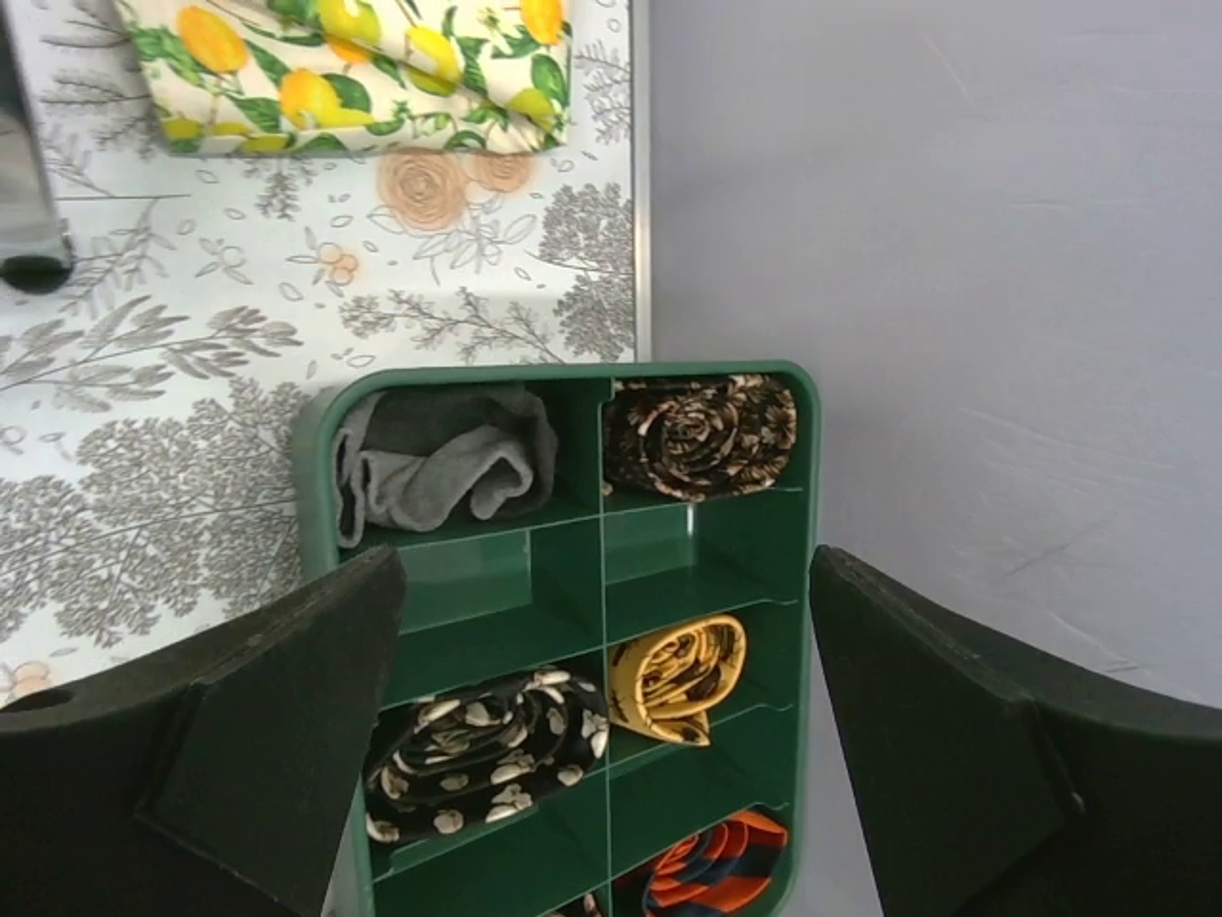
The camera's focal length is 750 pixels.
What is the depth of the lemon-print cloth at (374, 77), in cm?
28.4
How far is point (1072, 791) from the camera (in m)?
0.064
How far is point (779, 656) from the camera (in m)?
0.395
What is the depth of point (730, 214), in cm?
39.1
